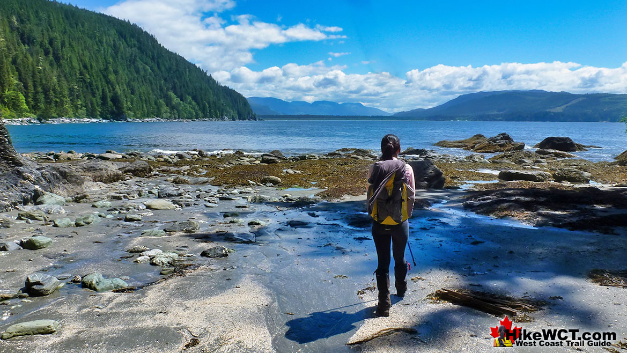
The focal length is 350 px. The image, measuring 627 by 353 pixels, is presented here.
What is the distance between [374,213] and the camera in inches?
164

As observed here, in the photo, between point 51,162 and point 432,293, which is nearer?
point 432,293

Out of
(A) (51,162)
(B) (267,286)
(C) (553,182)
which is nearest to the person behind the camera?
(B) (267,286)

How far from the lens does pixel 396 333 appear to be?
12.1ft

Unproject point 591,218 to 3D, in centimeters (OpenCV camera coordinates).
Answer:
(612, 93, 774)

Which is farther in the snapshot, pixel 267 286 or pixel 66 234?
pixel 66 234

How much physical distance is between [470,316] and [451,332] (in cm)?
49

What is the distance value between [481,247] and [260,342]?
4.78 metres

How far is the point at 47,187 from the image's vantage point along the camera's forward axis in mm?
10289

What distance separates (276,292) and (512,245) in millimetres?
4536

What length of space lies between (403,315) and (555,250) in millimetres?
3752

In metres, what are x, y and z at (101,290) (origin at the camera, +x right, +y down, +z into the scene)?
(-2.81, 1.51, 4.66)

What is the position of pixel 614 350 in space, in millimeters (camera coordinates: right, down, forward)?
(2781, 1606, 3248)

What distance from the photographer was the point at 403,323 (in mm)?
3904

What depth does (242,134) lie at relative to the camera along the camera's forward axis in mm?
72500

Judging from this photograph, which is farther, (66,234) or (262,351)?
(66,234)

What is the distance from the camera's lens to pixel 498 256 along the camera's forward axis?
6047 millimetres

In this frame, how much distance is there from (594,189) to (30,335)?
531 inches

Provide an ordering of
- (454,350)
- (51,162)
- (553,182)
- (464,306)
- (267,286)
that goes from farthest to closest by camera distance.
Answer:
(51,162) → (553,182) → (267,286) → (464,306) → (454,350)

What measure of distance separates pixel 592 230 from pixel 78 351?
345 inches

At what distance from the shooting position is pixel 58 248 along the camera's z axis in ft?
20.5

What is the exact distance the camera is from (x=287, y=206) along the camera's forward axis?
35.0ft

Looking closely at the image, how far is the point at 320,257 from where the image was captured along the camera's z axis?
20.6 feet
